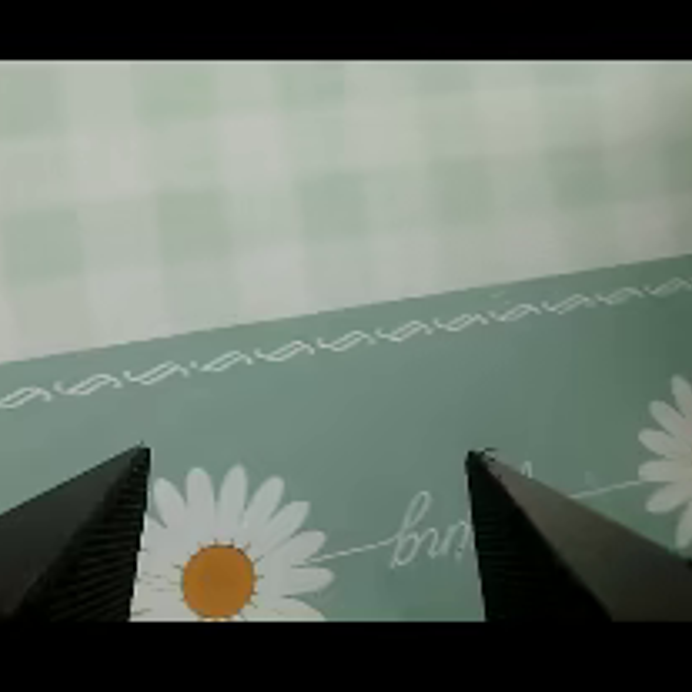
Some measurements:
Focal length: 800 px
Give the depth of the spot at (576, 346) relative to the camera.
Answer:
Maybe 19.1 inches.
How much distance separates the camera from the spot at (128, 215)?
Answer:
Maybe 16.6 inches.
From the camera's point of view, is the spot at (185, 81) more than 37 inches away?
Answer:
No.
How far is the spot at (429, 115) away from the spot at (409, 549)?
Answer:
It comes to 9.8 inches.
